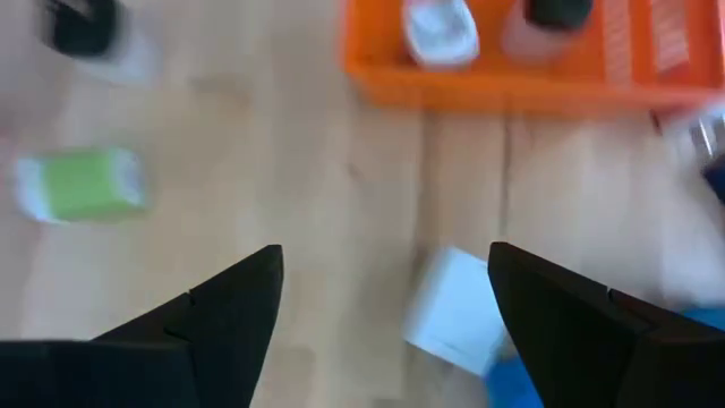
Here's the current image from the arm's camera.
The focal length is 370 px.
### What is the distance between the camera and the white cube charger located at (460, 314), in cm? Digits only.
16.4

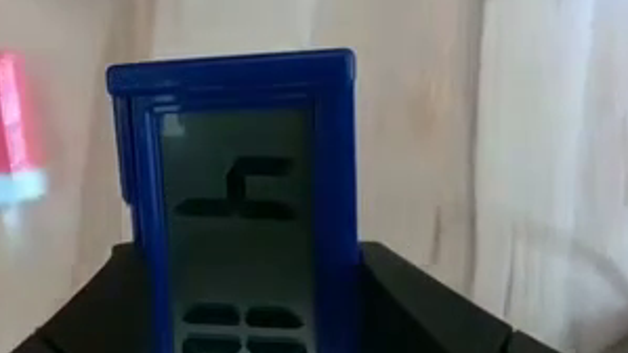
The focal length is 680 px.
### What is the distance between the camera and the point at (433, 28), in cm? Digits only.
21.8

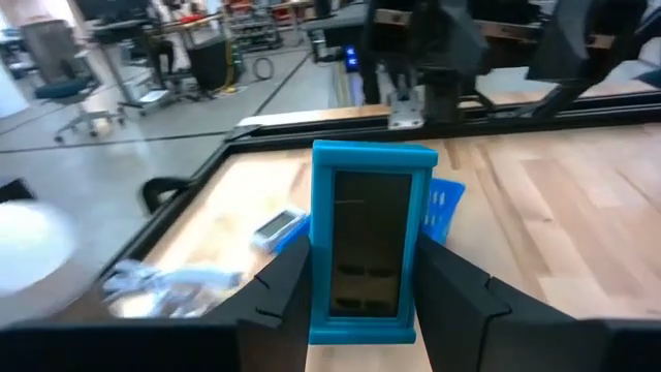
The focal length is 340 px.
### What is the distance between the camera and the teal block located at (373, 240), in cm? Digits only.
9.5

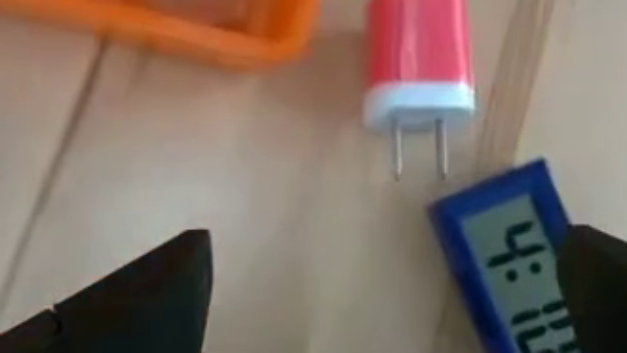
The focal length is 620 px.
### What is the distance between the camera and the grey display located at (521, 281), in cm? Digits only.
18.0

